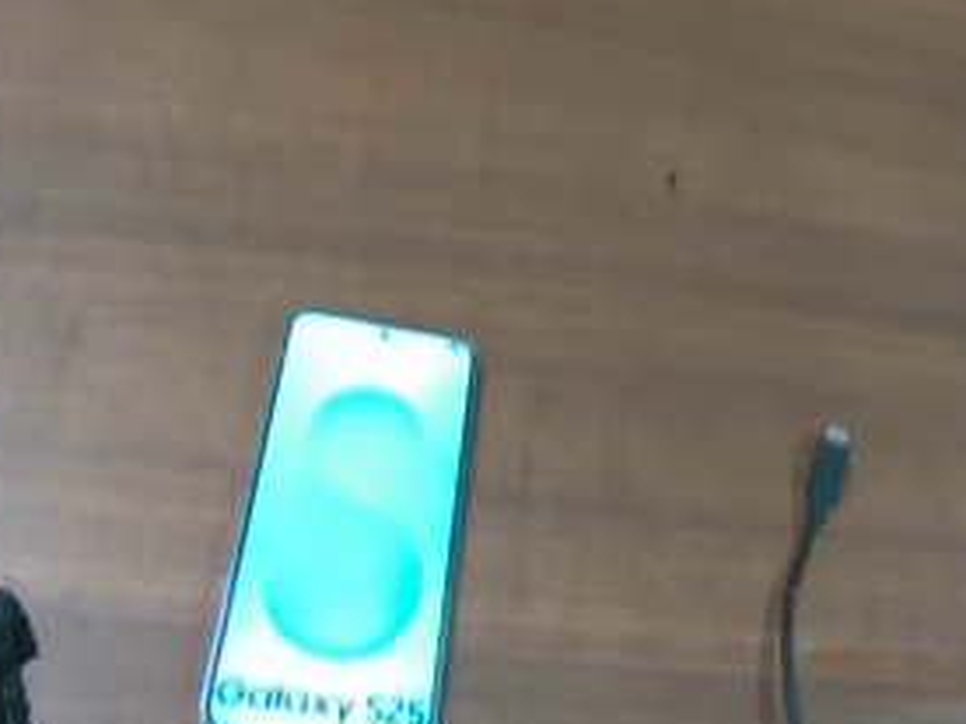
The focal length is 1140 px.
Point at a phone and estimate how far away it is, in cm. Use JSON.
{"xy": [327, 673], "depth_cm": 34.9}
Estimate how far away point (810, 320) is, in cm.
48.2
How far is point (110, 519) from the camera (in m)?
0.36
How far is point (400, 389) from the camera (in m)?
0.41
